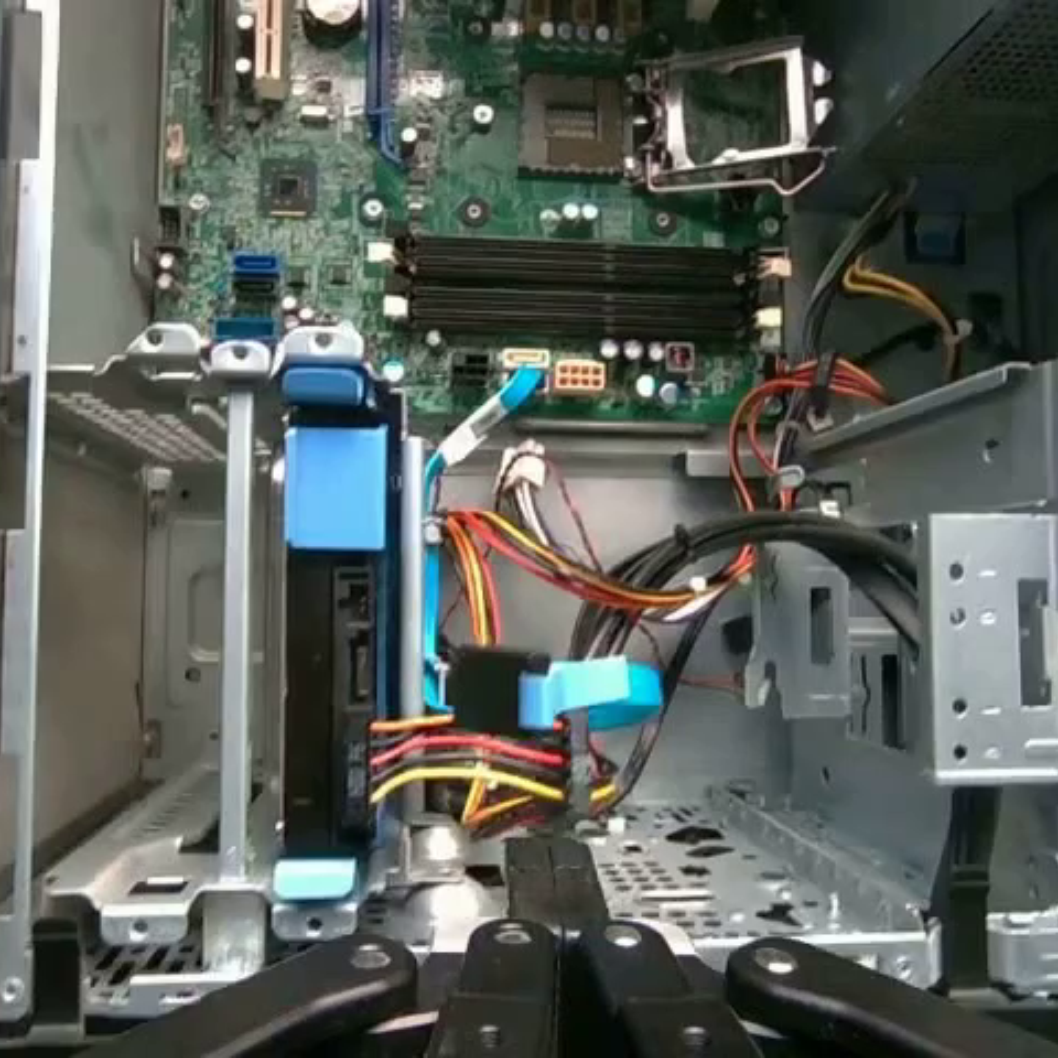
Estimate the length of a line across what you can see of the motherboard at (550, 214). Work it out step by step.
Physical size ≈ 24.7 cm
Edges: (162, 214), (783, 214)
Size in the image = 783 - 162 = 621 px
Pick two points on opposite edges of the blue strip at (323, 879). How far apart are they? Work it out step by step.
Physical size ≈ 1.7 cm
Edges: (273, 881), (355, 878)
Size in the image = √((355 - 273)² + (881 - 878)²) = 82 px
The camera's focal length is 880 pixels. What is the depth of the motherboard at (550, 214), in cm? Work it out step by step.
Distance = focal length × physical size / size in the image = 880 × 24.7 / 621 = 35.0 cm
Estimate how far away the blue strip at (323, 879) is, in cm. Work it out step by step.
Distance = focal length × physical size / size in the image = 880 × 1.7 / 82 = 18.2 cm
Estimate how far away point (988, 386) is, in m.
0.223
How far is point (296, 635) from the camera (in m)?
0.194
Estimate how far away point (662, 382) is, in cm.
35.0
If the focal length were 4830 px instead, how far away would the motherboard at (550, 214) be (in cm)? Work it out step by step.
Distance = focal length × physical size / size in the image = 4830 × 24.7 / 621 = 192.1 cm
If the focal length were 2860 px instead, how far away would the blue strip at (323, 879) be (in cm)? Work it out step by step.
Distance = focal length × physical size / size in the image = 2860 × 1.7 / 82 = 59.3 cm
